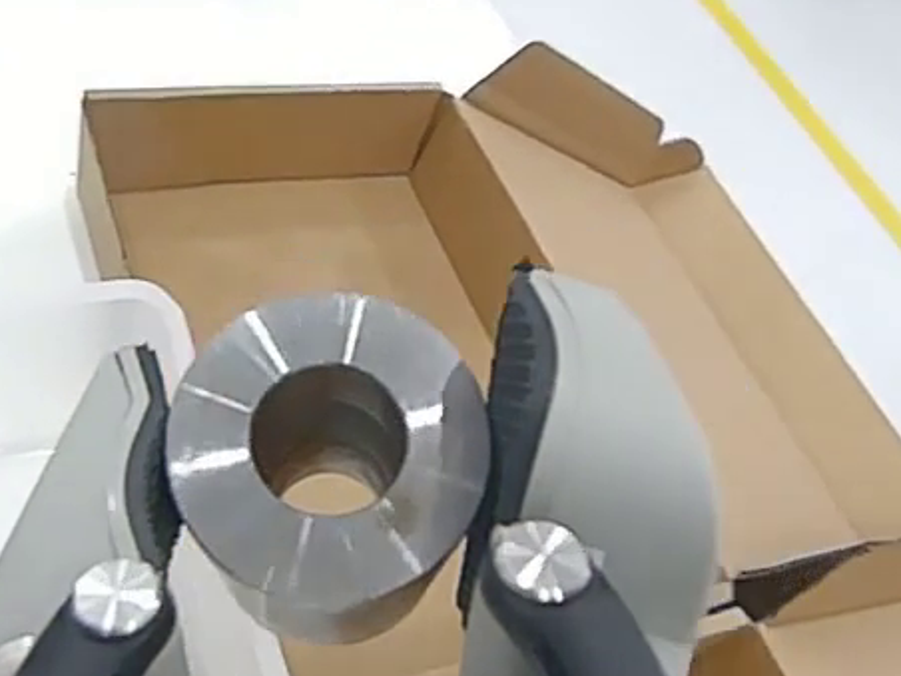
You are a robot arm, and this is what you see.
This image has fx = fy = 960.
**Question:** 0.05 meters: is the metal bushing at (327, 437) wider than that?
**Answer:** No.

**Question:** camera to the metal bushing at (327, 437) distance pls
[m] Just the number.
**Answer:** 0.13

